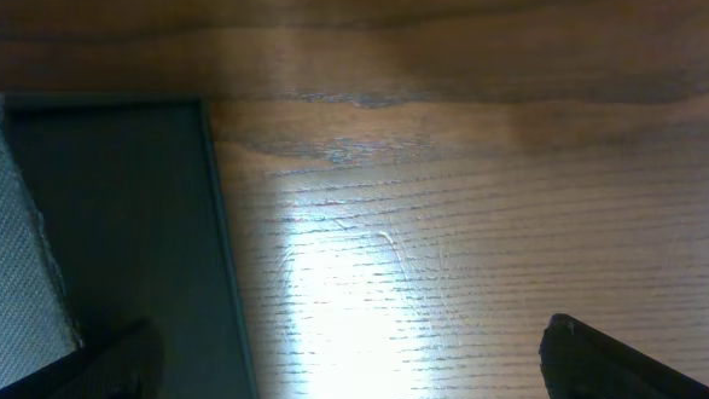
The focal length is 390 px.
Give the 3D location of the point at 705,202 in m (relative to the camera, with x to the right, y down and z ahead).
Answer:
(0.129, 0.001, 0.144)

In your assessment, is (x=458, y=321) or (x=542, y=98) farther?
(x=458, y=321)

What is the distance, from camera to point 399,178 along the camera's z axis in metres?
0.149

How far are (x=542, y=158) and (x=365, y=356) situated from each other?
0.109 metres

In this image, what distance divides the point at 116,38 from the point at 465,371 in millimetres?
193

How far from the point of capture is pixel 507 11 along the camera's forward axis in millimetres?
131

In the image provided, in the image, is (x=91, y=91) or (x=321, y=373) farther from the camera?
(x=321, y=373)

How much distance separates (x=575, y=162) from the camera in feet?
0.470

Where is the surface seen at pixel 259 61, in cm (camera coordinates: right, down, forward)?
(-3.4, -5.0, 14.0)

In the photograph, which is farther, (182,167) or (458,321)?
(458,321)

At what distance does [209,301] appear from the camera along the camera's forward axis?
0.141 meters

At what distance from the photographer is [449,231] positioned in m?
0.153

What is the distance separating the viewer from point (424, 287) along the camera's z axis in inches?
6.32

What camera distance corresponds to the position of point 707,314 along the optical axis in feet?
0.512

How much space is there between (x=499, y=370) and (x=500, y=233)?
0.207 feet

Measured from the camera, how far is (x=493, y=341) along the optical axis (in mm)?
165

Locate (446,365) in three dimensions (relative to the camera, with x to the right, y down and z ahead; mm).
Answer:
(40, 72, 170)

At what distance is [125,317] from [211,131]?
0.074 metres

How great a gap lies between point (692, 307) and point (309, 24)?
183mm

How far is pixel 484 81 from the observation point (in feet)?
0.452

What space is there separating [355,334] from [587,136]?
11.9 centimetres
